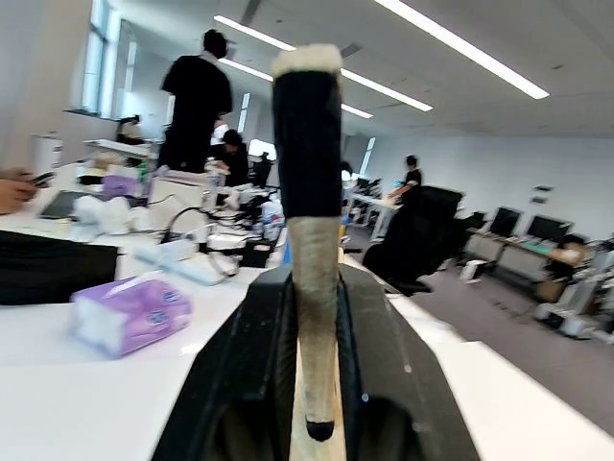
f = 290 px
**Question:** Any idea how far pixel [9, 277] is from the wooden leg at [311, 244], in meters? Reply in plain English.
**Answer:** Taking depth into account, pixel [9, 277] and the wooden leg at [311, 244] are 0.551 meters apart.

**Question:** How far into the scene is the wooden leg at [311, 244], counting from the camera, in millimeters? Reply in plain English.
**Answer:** Relative to the camera, the wooden leg at [311, 244] sits at a depth of 73 millimeters.

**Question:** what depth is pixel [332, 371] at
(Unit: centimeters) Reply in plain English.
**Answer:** The distance from the camera to pixel [332, 371] is 8.8 centimeters.

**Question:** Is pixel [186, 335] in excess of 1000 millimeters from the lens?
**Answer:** No

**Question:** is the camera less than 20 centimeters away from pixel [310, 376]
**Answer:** Yes

